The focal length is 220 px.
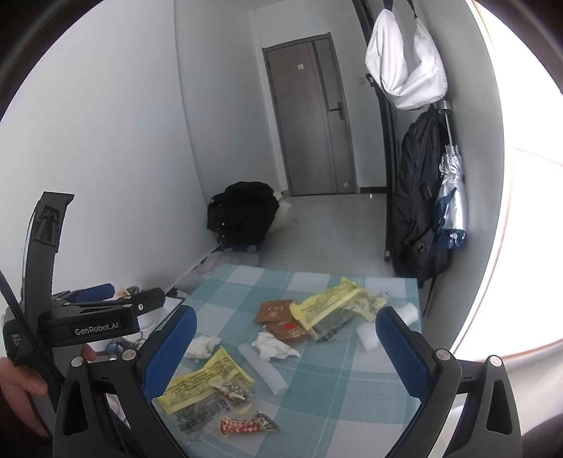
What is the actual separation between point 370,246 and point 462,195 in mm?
1012

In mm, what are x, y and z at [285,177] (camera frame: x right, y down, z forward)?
(-17, -855, 2665)

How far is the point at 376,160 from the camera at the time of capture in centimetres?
220.3

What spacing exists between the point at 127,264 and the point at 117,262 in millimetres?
62

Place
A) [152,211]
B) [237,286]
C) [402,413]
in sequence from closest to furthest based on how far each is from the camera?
[402,413] < [237,286] < [152,211]

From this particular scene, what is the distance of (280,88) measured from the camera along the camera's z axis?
212.9 centimetres

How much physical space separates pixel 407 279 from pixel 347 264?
33.78 inches

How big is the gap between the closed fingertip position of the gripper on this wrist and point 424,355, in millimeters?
84

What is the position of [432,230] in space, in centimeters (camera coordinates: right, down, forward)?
(34.8, -3.3, 43.3)

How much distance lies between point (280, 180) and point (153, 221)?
75.84 inches

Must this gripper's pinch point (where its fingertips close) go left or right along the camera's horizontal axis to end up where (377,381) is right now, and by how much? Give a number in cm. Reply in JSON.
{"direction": "right", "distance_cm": 11.1}

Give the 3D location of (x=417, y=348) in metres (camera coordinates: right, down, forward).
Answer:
(0.051, 0.041, 0.067)

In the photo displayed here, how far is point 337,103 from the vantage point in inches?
79.83

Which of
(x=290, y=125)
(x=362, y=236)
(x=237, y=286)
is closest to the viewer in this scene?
(x=237, y=286)

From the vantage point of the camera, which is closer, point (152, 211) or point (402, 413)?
point (402, 413)

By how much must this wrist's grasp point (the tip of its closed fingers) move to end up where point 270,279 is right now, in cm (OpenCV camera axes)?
(-3.7, 3.7, 32.8)

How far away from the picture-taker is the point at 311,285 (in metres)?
0.416

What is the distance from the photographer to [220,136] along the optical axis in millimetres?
1523

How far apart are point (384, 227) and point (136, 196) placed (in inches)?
65.49

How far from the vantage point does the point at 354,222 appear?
68.17 inches

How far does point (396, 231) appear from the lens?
52.0 centimetres

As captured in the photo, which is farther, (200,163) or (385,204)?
(385,204)

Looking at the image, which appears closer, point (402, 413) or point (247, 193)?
point (402, 413)

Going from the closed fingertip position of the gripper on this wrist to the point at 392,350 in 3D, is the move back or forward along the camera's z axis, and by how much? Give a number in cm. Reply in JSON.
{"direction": "back", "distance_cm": 4.7}

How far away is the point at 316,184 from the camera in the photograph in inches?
102.56

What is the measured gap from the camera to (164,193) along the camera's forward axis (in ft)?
3.510

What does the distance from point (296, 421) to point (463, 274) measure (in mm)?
466
